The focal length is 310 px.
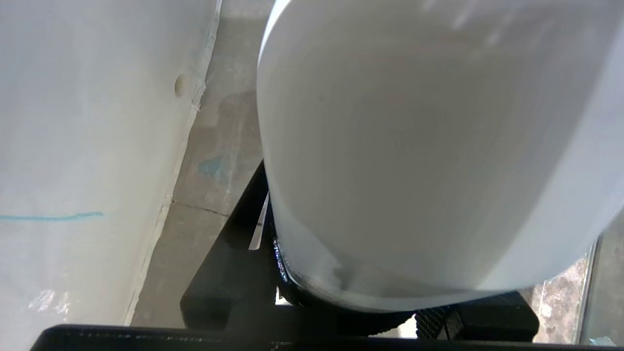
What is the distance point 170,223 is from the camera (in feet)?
0.98

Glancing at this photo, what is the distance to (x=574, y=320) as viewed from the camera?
0.859ft

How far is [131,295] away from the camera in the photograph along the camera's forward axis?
28.5 centimetres

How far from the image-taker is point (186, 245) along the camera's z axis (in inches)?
11.67

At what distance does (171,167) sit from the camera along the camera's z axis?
11.53 inches

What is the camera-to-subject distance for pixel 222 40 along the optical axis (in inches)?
12.91

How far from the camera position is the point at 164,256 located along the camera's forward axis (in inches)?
11.55

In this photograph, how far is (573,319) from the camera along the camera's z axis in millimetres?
262
